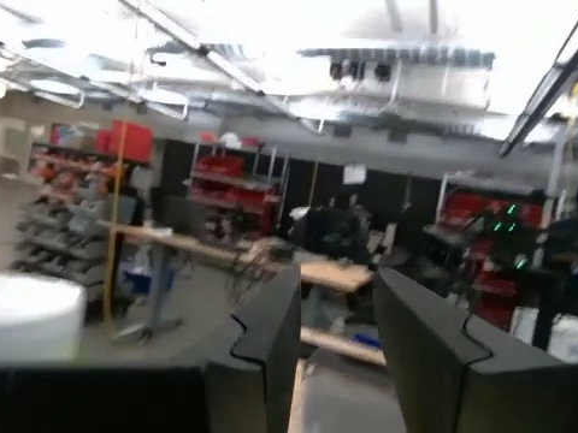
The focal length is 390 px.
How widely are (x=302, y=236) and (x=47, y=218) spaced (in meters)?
2.022

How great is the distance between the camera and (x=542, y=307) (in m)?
1.876

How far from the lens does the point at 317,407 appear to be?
530 millimetres

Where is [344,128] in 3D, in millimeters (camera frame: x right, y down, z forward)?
(749, -1173, 5159)

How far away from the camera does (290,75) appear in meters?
4.868

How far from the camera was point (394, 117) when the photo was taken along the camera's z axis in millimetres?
4860

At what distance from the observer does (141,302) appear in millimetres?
3380

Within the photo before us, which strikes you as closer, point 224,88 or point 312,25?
point 312,25

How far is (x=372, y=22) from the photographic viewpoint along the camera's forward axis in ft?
12.356

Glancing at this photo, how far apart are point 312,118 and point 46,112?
3522 mm

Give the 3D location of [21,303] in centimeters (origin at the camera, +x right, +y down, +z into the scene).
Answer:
(-18.0, 5.9, 26.7)

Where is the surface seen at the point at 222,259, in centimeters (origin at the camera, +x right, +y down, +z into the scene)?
(-39.8, 25.7, 236.1)

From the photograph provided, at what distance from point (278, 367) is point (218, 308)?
3.839 metres

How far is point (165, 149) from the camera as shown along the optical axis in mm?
5948

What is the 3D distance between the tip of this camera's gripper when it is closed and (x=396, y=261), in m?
0.569

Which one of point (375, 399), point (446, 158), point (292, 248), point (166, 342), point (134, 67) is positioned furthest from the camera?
point (134, 67)

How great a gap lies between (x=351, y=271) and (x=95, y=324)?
196.0cm

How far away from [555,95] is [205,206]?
9.758ft

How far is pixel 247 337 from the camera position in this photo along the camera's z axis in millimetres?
67

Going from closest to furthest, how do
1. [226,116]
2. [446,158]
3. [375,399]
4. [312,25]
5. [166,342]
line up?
[375,399] → [166,342] → [312,25] → [446,158] → [226,116]

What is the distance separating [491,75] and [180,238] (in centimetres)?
351.4

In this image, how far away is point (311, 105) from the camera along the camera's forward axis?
497.3 centimetres

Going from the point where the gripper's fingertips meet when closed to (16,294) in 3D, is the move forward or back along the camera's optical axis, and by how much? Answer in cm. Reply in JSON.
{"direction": "forward", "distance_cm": 17.2}

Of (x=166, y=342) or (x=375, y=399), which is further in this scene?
(x=166, y=342)

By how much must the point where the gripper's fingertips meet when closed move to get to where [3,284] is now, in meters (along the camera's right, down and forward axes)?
(-0.227, 0.030, 0.186)

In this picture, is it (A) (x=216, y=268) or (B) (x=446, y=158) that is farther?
(A) (x=216, y=268)

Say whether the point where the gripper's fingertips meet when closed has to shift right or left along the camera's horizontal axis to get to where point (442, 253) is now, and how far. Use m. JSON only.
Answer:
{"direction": "right", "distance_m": 0.232}
